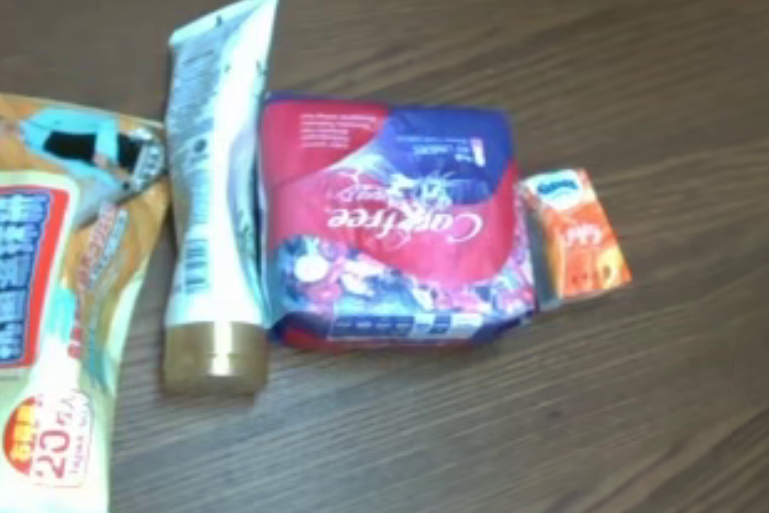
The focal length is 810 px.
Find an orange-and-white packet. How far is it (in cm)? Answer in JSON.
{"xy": [581, 270], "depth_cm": 44.3}
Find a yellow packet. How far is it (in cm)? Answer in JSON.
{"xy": [28, 195], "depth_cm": 36.2}
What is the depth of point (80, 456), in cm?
33.0
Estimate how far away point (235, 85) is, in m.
0.400
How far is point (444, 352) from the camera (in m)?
0.436
